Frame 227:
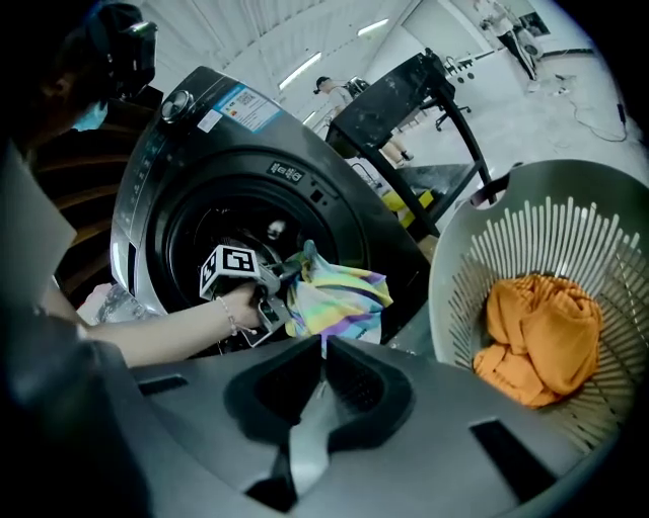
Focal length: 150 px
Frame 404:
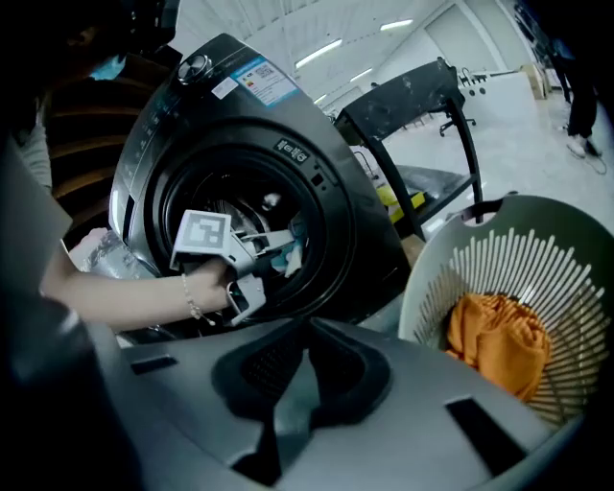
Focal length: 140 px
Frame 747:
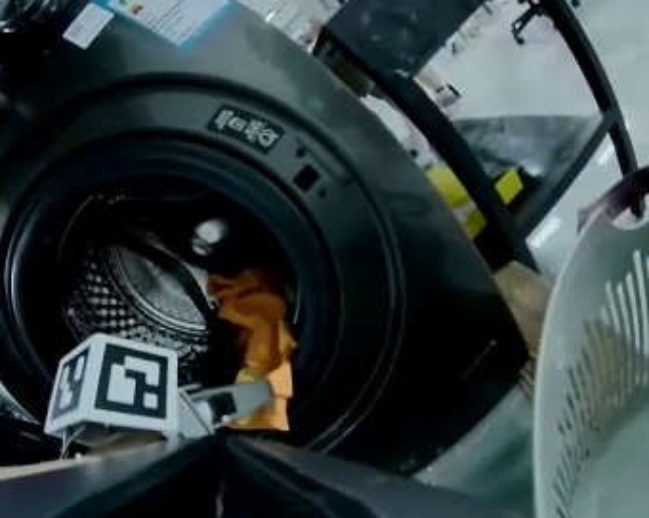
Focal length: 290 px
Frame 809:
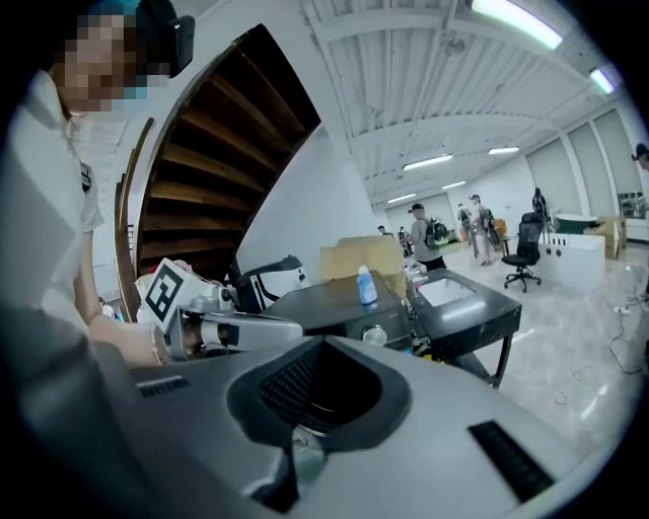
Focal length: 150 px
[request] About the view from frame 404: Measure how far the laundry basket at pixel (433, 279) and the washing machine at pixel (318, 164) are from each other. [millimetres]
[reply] approx. 269 millimeters
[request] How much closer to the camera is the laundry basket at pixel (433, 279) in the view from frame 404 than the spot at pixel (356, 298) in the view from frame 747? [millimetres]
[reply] 106 millimeters
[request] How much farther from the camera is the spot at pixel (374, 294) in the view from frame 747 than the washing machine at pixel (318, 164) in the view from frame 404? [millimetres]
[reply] 67 millimeters
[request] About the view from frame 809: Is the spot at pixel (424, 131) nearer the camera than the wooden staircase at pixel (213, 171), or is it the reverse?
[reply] the wooden staircase at pixel (213, 171)
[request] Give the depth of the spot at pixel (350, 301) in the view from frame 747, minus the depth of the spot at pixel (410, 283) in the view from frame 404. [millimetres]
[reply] 145 millimeters
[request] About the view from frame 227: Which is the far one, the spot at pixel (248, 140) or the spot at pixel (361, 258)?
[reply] the spot at pixel (361, 258)
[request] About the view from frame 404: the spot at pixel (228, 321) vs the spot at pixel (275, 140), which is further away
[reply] the spot at pixel (275, 140)
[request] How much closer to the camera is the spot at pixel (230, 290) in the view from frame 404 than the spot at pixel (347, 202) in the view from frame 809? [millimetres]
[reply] 1328 millimeters
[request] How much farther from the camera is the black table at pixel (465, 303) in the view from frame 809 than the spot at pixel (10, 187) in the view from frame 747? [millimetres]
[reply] 478 millimeters
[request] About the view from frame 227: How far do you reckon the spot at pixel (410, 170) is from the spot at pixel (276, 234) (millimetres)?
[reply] approx. 968 millimeters
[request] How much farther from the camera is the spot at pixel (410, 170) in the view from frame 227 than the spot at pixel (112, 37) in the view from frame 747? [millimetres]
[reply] 728 millimeters
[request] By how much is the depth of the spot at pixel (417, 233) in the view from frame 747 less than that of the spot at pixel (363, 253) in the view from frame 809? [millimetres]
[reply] 711 millimeters
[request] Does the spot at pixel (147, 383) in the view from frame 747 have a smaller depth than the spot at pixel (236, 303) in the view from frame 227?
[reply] yes
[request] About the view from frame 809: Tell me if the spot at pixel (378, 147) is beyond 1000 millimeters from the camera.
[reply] yes
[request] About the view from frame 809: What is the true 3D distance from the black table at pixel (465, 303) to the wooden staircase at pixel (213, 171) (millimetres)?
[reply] approx. 1899 millimeters
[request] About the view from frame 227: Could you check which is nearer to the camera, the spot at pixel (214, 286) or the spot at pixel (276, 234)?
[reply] the spot at pixel (214, 286)
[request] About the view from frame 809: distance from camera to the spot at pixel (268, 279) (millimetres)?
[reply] approx. 1288 millimeters
